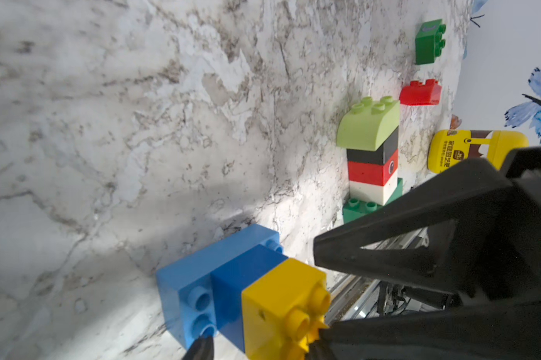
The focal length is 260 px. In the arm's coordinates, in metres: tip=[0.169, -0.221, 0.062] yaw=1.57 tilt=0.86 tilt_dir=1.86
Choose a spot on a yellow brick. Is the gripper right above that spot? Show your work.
Yellow brick: at (276, 310)
Spot straight below the gripper: (257, 349)
Offset right in the image ~ 0.000 m
Offset up in the image ~ 0.019 m
Image right, in the arm's axes = (cos(yaw), sin(yaw)) = (cos(1.57), sin(1.57)) = (0.001, 1.000)
Image up, in the arm's axes = (-sin(yaw), cos(yaw)) = (-1.000, 0.001)
Move = offset right * image right + offset up * image up = 0.000 * (0.001, 1.000) + 0.019 * (-1.000, 0.001) = (-0.019, 0.000) m
New position = tip + move = (0.169, -0.221) + (-0.019, 0.000) = (0.150, -0.221) m
Length of the move = sqrt((-0.019)**2 + 0.000**2) = 0.019 m
Lined up (within 0.02 m)? 0.019 < 0.02, so yes
